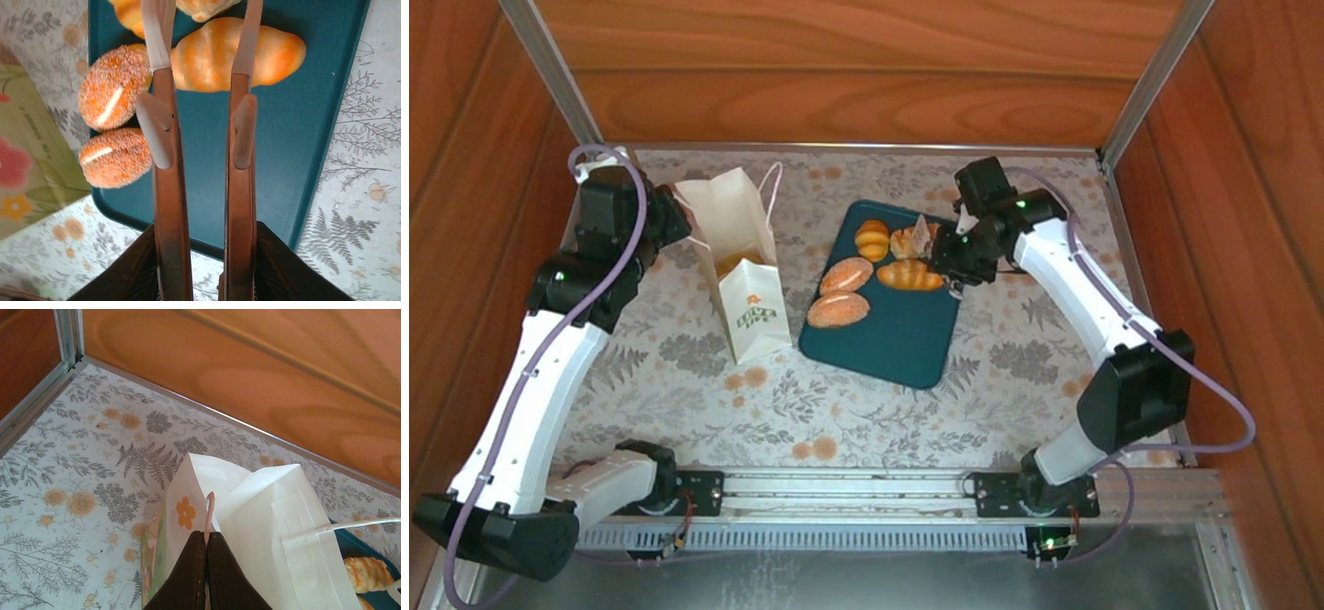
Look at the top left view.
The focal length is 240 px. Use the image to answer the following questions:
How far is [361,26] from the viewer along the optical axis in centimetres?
19.1

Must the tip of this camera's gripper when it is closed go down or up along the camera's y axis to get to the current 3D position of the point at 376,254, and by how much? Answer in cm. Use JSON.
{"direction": "down", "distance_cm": 6.7}

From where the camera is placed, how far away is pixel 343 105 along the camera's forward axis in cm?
21.5

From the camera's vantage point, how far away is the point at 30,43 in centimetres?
32.8

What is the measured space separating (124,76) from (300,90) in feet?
0.542

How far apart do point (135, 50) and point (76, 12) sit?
0.406ft

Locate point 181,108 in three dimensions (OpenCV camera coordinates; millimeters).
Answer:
(-22, -48, 264)

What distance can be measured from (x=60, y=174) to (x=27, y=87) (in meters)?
0.131

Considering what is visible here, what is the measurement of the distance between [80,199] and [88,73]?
0.180m

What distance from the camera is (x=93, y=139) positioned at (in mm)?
257

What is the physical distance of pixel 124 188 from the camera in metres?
0.324

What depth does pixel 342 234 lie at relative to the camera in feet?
0.794

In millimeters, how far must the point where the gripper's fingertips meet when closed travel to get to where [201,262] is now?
244

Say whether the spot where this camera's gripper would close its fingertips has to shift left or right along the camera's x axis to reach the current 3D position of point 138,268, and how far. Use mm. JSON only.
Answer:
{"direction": "left", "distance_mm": 18}

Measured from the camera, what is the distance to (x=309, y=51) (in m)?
0.210

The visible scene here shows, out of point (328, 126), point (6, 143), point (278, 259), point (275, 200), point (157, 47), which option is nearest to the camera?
point (278, 259)

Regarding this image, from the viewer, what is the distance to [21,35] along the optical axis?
33.1 centimetres

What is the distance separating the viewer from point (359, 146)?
0.218m

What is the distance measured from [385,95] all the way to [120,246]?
1.212ft

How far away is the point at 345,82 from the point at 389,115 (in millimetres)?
49

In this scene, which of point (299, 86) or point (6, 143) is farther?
point (6, 143)

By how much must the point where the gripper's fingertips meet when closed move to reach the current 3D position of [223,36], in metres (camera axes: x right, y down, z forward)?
(0.016, -0.127, 0.102)

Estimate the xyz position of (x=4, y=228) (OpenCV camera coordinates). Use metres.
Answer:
(-0.203, 0.077, 0.248)

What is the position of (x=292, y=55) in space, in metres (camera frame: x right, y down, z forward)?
(0.073, -0.077, 0.193)

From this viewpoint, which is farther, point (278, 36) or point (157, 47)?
point (278, 36)

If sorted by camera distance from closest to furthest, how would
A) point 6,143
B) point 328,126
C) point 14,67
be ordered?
point 328,126, point 6,143, point 14,67
